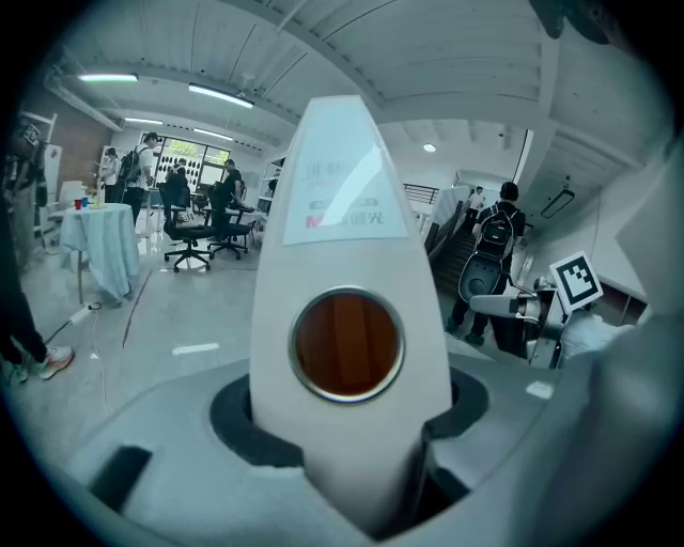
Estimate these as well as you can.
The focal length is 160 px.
Estimate depth: the point at (203,276). Give it in meters.
1.51 meters
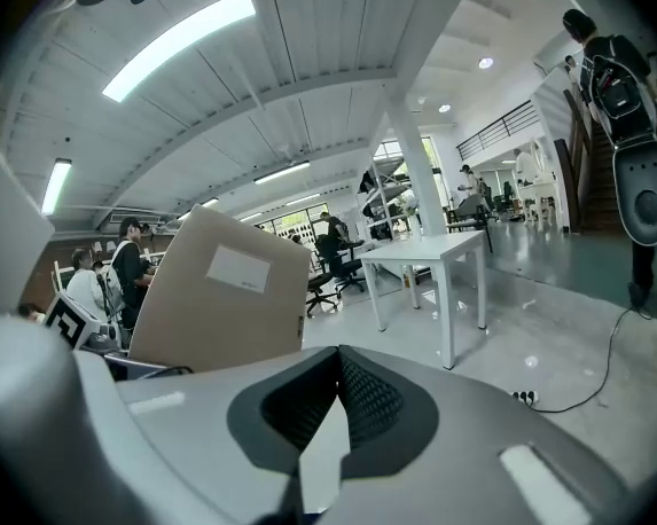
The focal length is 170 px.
Estimate depth: the point at (195,235). Give it in meters.
0.26 meters
